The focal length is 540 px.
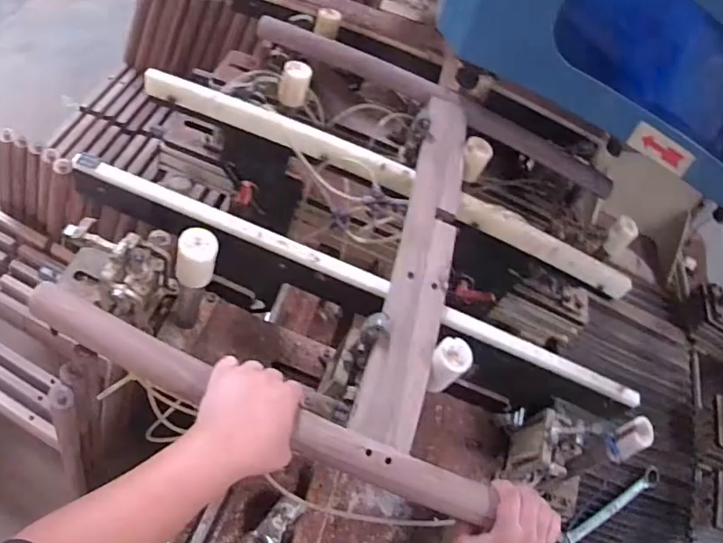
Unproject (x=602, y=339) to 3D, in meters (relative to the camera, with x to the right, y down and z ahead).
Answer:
(0.500, 0.139, 1.018)

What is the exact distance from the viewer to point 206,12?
1.246m

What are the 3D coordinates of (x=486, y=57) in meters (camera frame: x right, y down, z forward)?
(0.182, -0.275, 0.677)

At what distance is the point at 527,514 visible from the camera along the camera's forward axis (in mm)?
495

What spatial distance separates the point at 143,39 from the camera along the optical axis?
1309 mm

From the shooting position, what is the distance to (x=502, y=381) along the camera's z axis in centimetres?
83.4

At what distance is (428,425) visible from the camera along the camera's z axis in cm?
72.8

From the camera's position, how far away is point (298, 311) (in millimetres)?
911

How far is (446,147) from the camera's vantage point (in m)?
0.793

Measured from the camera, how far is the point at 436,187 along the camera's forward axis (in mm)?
738

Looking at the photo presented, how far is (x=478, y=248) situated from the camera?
0.934 meters
